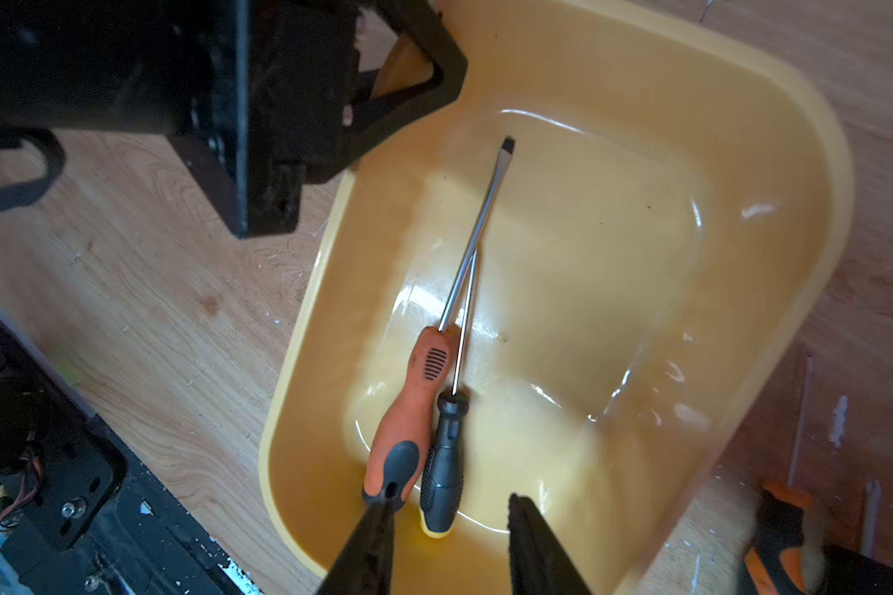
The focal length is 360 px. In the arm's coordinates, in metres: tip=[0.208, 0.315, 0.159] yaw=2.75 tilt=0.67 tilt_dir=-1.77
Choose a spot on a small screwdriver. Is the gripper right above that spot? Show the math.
Small screwdriver: pixel (445, 468)
Spot straight below the gripper: (483, 451)
Offset right in the image ≈ -0.020 m
Offset up in the image ≈ -0.007 m
Image right, in the arm's axes = (cos(yaw), sin(yaw)) = (cos(2.75), sin(2.75)) = (-0.924, 0.382)
Image up, in the arm's axes = (-sin(yaw), cos(yaw)) = (-0.382, -0.924)
Move = offset right * image right + offset up * image up = -0.020 * (-0.924, 0.382) + (-0.007) * (-0.382, -0.924) = (0.021, -0.001) m
Target = tip + move = (0.208, 0.315) + (0.021, -0.001) = (0.229, 0.314) m
Distance to move = sqrt(0.021^2 + (-0.001)^2) = 0.021 m
Lined up (within 0.02 m)? 0.021 >= 0.02, so no
